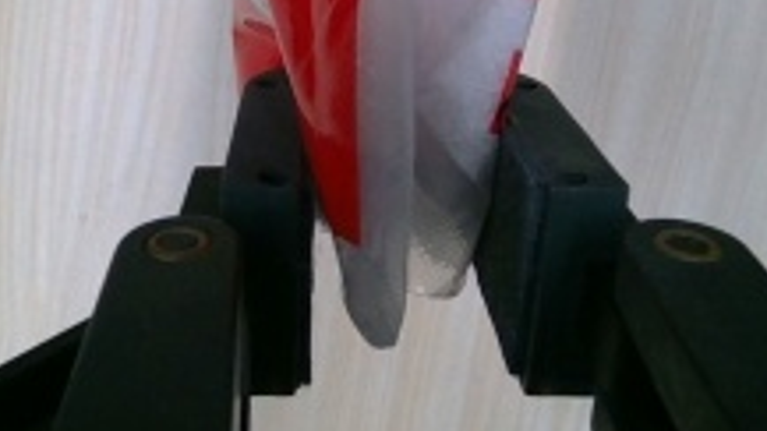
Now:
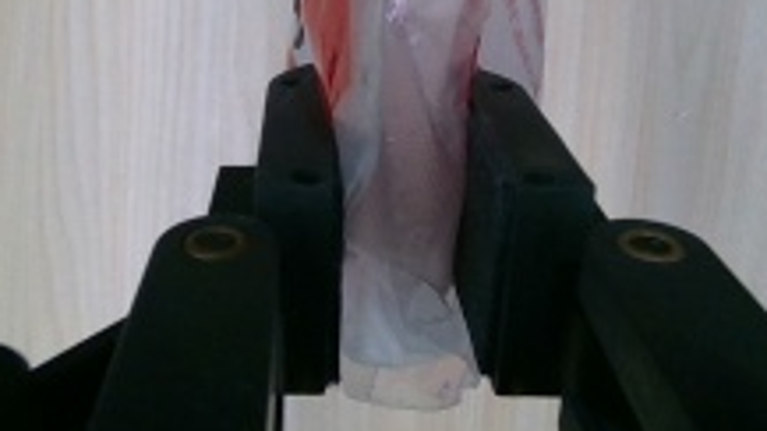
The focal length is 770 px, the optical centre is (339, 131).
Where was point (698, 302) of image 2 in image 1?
on the gripper
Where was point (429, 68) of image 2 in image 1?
moved
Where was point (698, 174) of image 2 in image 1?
[678, 33]
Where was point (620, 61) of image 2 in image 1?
out of view
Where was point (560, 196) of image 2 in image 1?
on the gripper
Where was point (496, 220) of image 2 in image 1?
on the gripper
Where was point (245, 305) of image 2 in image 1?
on the gripper
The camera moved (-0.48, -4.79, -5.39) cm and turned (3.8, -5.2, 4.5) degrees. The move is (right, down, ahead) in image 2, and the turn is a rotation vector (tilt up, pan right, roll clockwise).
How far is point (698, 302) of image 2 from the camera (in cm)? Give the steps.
In image 1: it moves with the camera, so can't triangulate
Estimated depth ~ 6.9 cm
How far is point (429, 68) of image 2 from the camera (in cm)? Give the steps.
In image 1: it moved, so can't triangulate
Estimated depth ~ 9.7 cm
